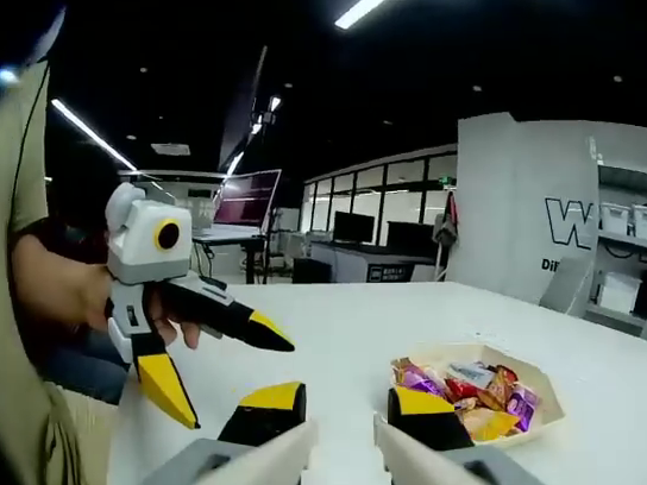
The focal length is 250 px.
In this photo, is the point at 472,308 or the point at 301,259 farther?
the point at 301,259

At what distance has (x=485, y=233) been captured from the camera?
2284 millimetres

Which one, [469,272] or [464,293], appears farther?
[469,272]

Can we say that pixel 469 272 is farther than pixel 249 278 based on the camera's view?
Yes

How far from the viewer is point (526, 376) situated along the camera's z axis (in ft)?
0.699

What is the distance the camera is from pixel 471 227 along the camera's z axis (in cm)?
241.6

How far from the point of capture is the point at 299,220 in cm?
550.2

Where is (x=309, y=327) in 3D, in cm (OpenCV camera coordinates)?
(-2.5, 15.0, 42.6)

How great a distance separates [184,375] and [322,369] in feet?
0.569

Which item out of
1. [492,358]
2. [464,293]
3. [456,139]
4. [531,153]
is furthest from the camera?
[456,139]

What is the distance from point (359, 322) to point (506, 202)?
101.17 inches

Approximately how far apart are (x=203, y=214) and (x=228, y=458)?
230.13 inches

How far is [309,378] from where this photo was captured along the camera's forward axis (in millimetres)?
263

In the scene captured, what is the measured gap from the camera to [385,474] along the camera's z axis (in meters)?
0.122

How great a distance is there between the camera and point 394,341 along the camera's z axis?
387mm

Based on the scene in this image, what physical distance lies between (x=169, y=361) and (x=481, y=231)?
2850 mm

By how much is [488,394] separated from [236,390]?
0.267m

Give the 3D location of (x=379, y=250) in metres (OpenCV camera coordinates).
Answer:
(0.627, 0.082, 2.740)

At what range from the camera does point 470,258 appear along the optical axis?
238.9 cm

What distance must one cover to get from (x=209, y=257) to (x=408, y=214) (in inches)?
142.61

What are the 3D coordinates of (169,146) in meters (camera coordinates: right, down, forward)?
(-2.976, -1.933, 3.938)

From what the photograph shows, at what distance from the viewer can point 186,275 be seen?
0.215 m

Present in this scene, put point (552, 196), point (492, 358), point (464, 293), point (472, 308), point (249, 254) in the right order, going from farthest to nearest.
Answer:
1. point (552, 196)
2. point (249, 254)
3. point (464, 293)
4. point (472, 308)
5. point (492, 358)
